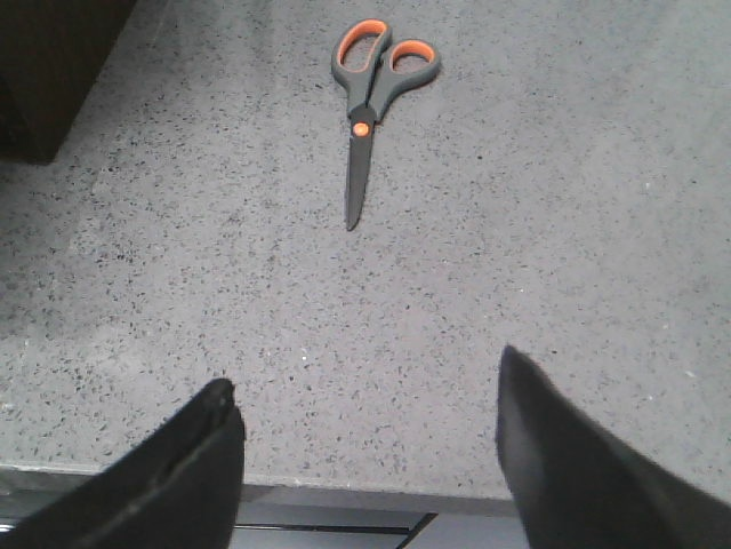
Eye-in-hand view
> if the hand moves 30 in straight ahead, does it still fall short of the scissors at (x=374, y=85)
No.
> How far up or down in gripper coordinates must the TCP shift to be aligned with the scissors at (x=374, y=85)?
1.9 in up.
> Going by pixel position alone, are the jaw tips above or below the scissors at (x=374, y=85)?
Below.
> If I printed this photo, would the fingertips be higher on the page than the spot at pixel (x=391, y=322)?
No.
